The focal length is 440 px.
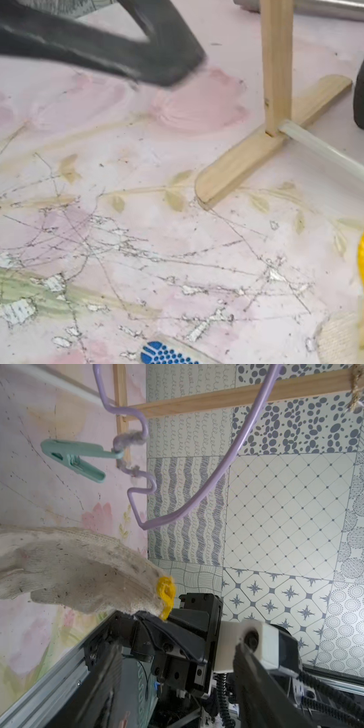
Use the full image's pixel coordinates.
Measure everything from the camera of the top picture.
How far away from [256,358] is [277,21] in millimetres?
247

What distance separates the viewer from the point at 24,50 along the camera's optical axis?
0.458 ft

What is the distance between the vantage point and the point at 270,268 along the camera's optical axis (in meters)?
0.36

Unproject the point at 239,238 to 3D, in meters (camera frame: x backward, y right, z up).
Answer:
(-0.392, 0.051, -0.046)

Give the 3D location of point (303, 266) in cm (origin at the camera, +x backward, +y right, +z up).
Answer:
(-35.7, 9.9, -6.5)

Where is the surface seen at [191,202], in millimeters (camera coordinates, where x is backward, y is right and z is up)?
(-431, 13, -18)

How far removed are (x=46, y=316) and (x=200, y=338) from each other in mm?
121

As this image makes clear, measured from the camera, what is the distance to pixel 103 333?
36.4 cm

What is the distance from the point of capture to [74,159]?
0.50 meters

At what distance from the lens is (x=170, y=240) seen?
16.04 inches

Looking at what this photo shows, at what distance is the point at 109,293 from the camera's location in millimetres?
387

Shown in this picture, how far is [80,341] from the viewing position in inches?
14.36

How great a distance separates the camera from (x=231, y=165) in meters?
0.43

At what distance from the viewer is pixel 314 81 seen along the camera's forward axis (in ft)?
1.68
